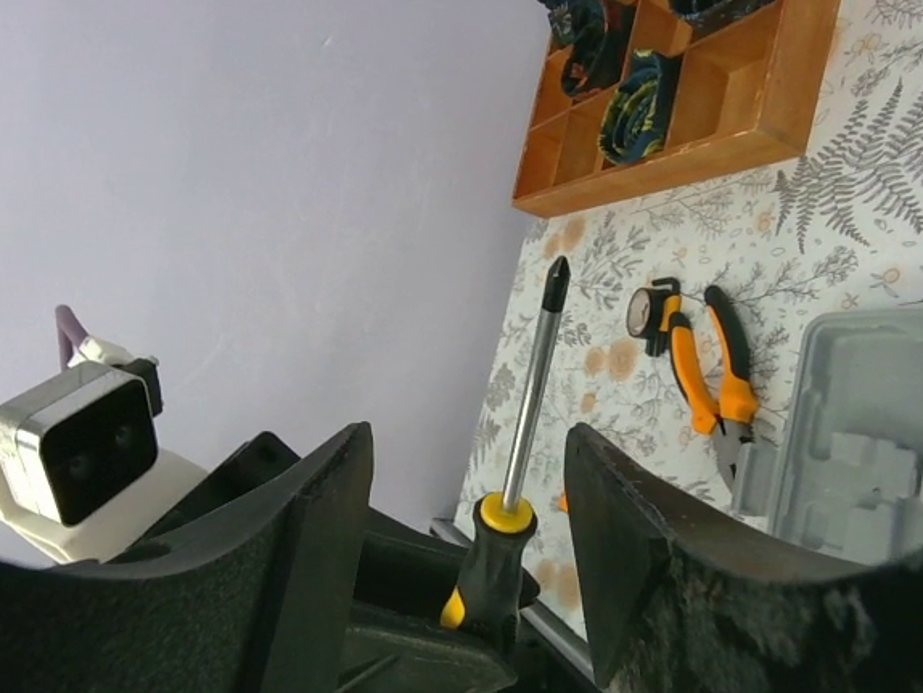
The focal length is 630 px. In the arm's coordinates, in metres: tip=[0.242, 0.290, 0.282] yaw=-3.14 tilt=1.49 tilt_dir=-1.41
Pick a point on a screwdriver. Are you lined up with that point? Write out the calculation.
Screwdriver: at (481, 610)
Where the gripper would land if lowered vertically: (524, 450)
Error right in the image ≈ -0.047 m
Error up in the image ≈ -0.030 m
Image right, in the arm's axes = (cos(yaw), sin(yaw)) = (cos(-3.14), sin(-3.14)) = (-1.000, -0.002)
Image up, in the arm's axes = (-sin(yaw), cos(yaw)) = (0.002, -1.000)
Move = error right · image right + error up · image up = -0.047 · (-1.000, -0.002) + (-0.030) · (0.002, -1.000) = (0.047, 0.030) m
Target = tip + move = (0.242, 0.290) + (0.047, 0.030) = (0.289, 0.320) m
Distance to move = √(0.047² + 0.030²) = 0.056 m
Lined up (within 0.02 m)? 0.056 ≥ 0.02, so no
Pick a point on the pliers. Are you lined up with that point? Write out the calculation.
Pliers: at (727, 417)
Where the gripper would land if lowered vertically: (524, 450)
Error right in the image ≈ -0.133 m, after correcting for the viewing angle (in raw pixels, the point is right of the landing spot)
Error up in the image ≈ 0.113 m
Image right, in the arm's axes = (cos(yaw), sin(yaw)) = (cos(-3.14), sin(-3.14)) = (-1.000, -0.002)
Image up, in the arm's axes = (-sin(yaw), cos(yaw)) = (0.002, -1.000)
Move = error right · image right + error up · image up = -0.133 · (-1.000, -0.002) + 0.113 · (0.002, -1.000) = (0.133, -0.113) m
Target = tip + move = (0.242, 0.290) + (0.133, -0.113) = (0.375, 0.177) m
Distance to move = √(0.133² + (-0.113)²) = 0.175 m
Lined up (within 0.02 m)? 0.175 ≥ 0.02, so no
